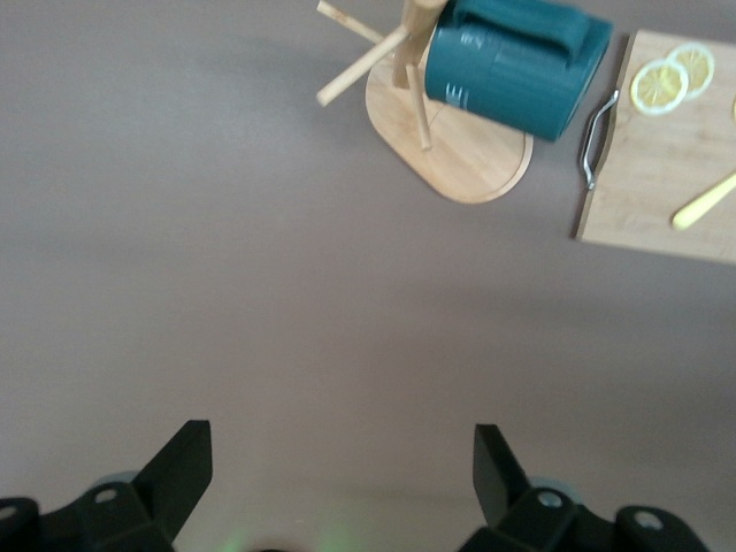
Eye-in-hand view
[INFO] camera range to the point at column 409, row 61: 0.383m.
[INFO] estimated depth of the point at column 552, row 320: 0.595m.
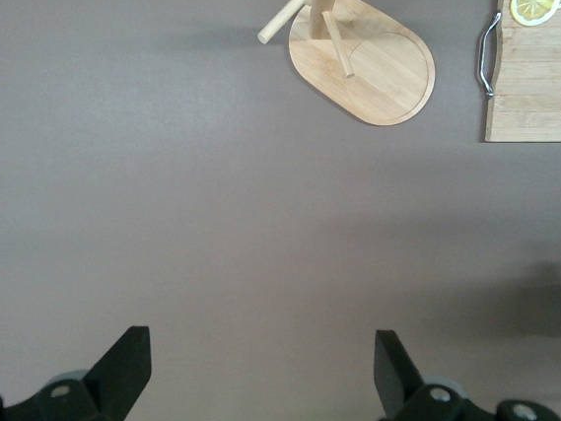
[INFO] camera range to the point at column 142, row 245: 0.608m.
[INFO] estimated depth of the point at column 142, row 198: 0.593m.
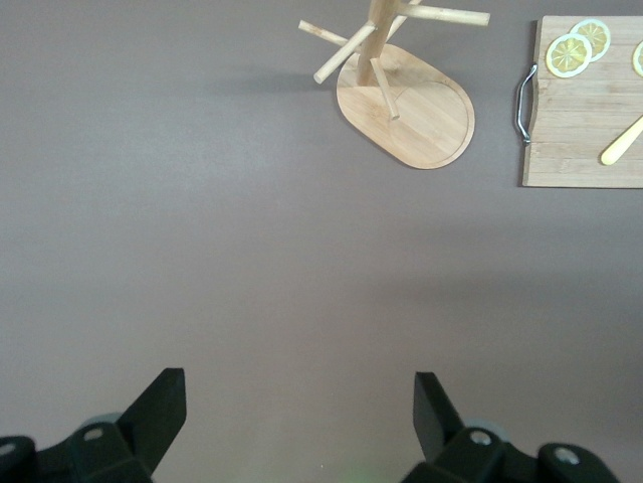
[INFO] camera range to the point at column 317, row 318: 0.638m.
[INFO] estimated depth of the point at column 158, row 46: 0.577m.
